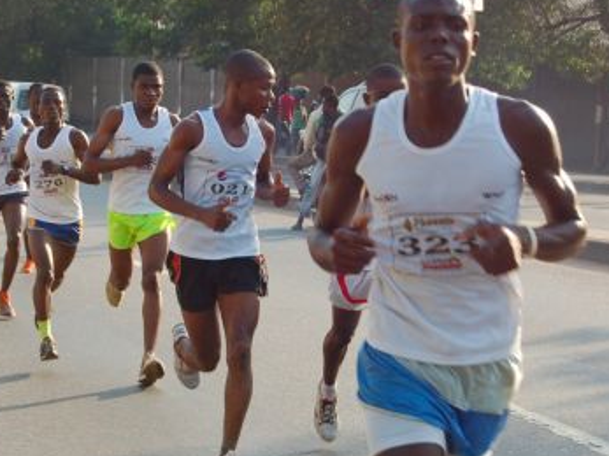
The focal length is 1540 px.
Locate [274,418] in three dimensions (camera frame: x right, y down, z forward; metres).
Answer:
(-0.16, 1.01, 8.17)

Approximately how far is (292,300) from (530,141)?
8613 millimetres

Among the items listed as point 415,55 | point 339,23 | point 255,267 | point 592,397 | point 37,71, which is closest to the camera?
point 415,55

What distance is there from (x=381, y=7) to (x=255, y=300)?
88.4 feet

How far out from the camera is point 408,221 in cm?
416

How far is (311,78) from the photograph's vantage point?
44559mm

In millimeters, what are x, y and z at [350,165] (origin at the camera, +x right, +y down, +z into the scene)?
(127, -174, 4316)

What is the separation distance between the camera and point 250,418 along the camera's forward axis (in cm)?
817

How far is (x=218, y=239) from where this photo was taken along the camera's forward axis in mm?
7088

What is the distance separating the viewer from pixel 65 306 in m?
12.4

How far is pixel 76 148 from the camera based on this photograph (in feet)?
34.8

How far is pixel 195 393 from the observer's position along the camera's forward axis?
8.82m

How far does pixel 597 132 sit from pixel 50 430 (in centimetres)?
3086

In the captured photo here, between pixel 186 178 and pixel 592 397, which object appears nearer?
pixel 186 178

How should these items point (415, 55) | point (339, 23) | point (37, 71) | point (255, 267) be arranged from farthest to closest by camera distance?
1. point (37, 71)
2. point (339, 23)
3. point (255, 267)
4. point (415, 55)

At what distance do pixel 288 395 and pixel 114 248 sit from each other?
1.52m

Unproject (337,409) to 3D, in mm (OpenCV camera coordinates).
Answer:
(181, 988, 8405)

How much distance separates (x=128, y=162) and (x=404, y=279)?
488 cm

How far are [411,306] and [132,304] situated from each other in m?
8.43

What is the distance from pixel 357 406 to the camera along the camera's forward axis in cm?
852

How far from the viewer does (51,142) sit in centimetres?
1058

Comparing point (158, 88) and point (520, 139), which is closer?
point (520, 139)
